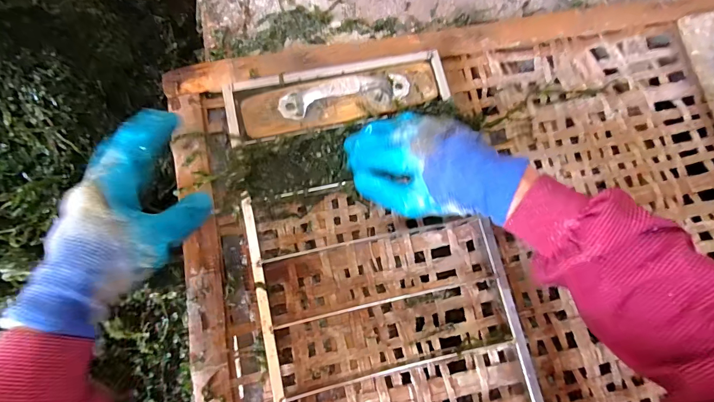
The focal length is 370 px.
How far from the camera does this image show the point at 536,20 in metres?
0.470

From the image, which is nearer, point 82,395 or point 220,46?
point 82,395

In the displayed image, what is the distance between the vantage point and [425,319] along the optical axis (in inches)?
15.36

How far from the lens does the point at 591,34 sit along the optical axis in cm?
48.6

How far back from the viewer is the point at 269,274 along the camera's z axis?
37.3cm

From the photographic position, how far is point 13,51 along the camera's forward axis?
0.373 m

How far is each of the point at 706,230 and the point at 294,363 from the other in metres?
0.485

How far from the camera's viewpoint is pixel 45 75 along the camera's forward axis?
1.275 ft

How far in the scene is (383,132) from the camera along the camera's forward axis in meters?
0.369

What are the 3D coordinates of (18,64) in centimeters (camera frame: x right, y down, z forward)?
(-35.8, -14.5, 37.5)

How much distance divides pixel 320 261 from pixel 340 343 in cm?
8.5

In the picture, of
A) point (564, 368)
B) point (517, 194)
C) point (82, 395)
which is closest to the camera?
point (82, 395)

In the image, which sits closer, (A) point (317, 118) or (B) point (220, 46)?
(A) point (317, 118)

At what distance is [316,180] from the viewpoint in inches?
15.01

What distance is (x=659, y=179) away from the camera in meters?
0.444

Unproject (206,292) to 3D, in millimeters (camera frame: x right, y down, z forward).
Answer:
(-148, 90, 356)

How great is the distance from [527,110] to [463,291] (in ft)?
0.755

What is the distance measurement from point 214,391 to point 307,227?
0.179 meters

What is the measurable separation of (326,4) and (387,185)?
0.937ft

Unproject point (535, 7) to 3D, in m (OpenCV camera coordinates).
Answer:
(0.242, -0.263, 0.511)

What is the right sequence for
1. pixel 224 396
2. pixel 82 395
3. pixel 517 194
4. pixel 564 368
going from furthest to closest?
1. pixel 564 368
2. pixel 224 396
3. pixel 517 194
4. pixel 82 395

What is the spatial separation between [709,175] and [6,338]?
2.229 feet

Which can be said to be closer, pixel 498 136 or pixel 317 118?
pixel 317 118
